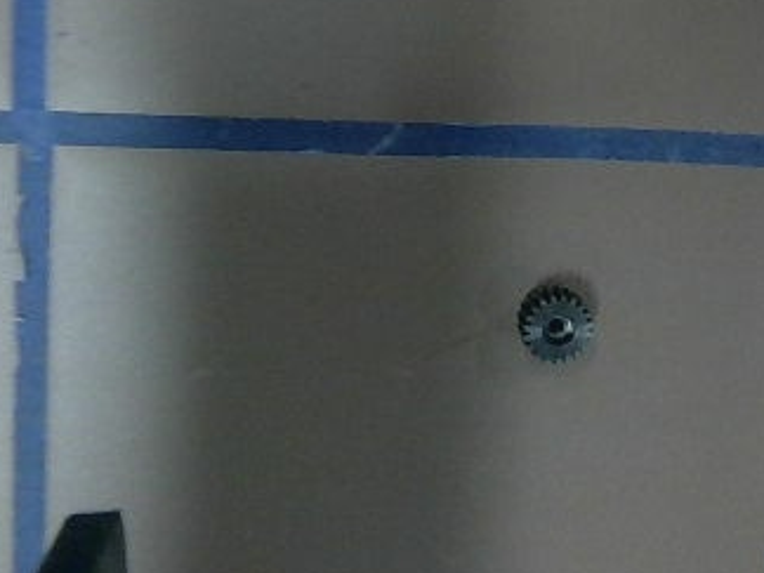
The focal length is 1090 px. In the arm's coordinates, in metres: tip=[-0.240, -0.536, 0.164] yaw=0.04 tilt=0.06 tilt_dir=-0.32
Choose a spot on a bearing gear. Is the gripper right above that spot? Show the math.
Bearing gear: pixel (557, 324)
Spot straight below the gripper: (380, 253)
Error right in the picture ≈ 0.053 m
Error up in the picture ≈ -0.023 m
Picture right, in the arm's axes = (cos(yaw), sin(yaw)) = (cos(0.04), sin(0.04)) = (0.999, 0.040)
Picture up, in the arm's axes = (-sin(yaw), cos(yaw)) = (-0.040, 0.999)
Move = error right × picture right + error up × picture up = 0.053 × (0.999, 0.040) + (-0.023) × (-0.040, 0.999) = (0.054, -0.021) m
Goal = tip + move = (-0.240, -0.536) + (0.054, -0.021) = (-0.186, -0.557) m
Distance to move = √(0.054² + (-0.021)²) = 0.058 m
Lined up (within 0.02 m)? 0.058 ≥ 0.02, so no
